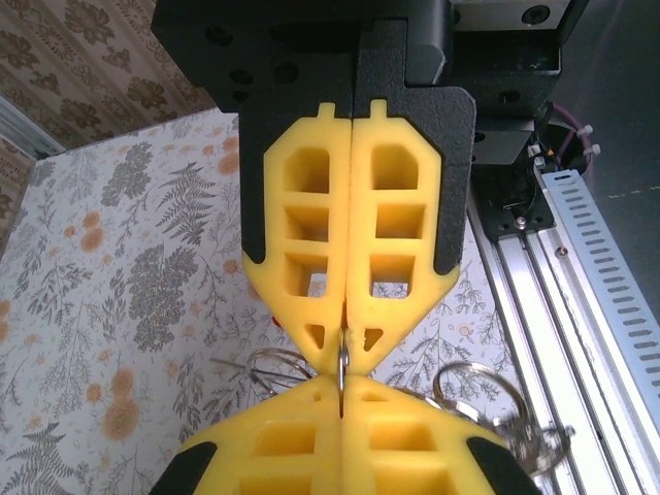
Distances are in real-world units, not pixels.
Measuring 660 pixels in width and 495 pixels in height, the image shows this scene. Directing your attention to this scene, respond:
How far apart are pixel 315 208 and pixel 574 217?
0.434 m

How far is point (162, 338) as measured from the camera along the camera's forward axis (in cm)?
49.3

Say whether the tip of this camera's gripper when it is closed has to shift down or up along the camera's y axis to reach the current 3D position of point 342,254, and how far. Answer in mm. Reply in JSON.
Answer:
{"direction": "up", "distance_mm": 33}

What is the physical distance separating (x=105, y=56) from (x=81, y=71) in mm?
58

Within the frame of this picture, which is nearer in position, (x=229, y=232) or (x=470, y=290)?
(x=470, y=290)

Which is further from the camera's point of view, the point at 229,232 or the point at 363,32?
the point at 229,232

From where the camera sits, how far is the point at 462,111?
0.084 metres

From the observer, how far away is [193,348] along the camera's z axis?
47.5 centimetres

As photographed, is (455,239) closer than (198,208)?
Yes

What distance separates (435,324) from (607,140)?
30.1cm

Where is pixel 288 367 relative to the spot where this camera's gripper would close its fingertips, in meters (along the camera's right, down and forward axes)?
(-0.051, 0.095, 0.341)

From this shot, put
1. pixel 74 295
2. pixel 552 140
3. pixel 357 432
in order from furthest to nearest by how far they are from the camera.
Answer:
pixel 74 295 → pixel 552 140 → pixel 357 432

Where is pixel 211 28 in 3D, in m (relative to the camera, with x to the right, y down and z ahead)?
(-0.029, -0.052, 0.094)

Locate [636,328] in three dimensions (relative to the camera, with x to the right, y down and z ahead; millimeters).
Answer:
(281, 74, 368)

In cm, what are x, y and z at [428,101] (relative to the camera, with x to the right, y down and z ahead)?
(2.0, -3.1, 8.4)

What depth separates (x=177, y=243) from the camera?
558mm

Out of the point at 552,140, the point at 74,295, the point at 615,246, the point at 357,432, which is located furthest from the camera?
the point at 74,295

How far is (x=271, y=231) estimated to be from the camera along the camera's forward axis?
0.305 ft

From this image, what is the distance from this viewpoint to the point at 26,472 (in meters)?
0.455

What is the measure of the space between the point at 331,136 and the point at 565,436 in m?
0.376

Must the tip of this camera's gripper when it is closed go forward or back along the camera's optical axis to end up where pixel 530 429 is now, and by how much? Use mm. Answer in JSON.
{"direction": "forward", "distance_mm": 259}

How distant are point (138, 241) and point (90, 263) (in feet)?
0.265

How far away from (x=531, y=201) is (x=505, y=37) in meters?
0.382

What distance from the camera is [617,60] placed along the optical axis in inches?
20.23

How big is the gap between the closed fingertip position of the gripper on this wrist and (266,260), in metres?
0.036

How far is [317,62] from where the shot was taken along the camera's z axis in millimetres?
92

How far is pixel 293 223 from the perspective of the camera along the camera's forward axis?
9.7 centimetres
